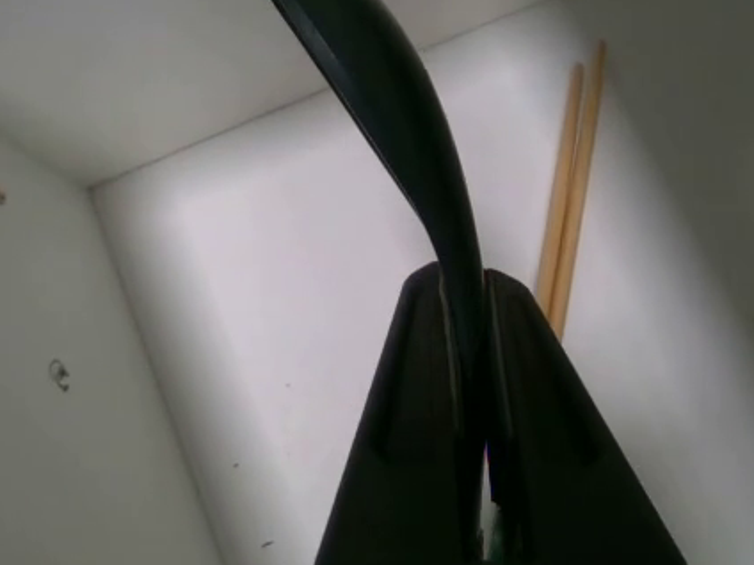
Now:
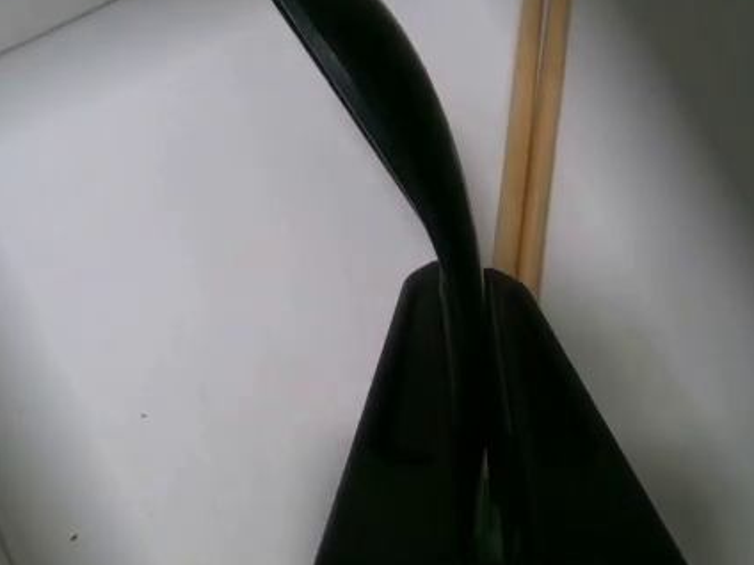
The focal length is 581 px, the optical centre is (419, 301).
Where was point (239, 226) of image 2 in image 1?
[360, 262]
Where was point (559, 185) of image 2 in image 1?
[582, 247]
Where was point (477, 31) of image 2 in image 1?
[530, 138]
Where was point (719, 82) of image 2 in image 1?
[699, 182]
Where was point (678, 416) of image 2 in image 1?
[660, 414]
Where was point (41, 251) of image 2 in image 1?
[225, 271]
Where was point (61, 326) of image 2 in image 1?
[235, 322]
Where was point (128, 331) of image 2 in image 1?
[280, 329]
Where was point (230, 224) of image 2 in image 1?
[354, 260]
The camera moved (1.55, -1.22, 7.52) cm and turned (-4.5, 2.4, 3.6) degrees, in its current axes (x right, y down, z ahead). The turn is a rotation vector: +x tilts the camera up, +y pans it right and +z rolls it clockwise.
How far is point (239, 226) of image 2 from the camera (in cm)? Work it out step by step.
In image 1: (360, 262)
Lens distortion: small
Without the rotation = (360, 262) rotated by (4.5, -2.4, -3.6) degrees = (331, 220)
Disparity in x = 331 - 239 = 92 px
Pixels from centre = 331 - 419 = -88 px
Depth = (focal length * move right - pixels from centre * move ahead) / disparity = (581 * 1.55 - (-88) * 7.52) / 92 = (900.55 - (-661.76)) / 92 = 1562.31 / 92 = 17.0 cm
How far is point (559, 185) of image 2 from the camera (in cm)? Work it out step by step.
In image 1: (582, 247)
Lens distortion: small
Without the rotation = (582, 247) rotated by (4.5, -2.4, -3.6) degrees = (553, 192)
Disparity in y = 192 - 185 = 7 px, too small to triangulate
Estimated depth ~ 17.5 cm
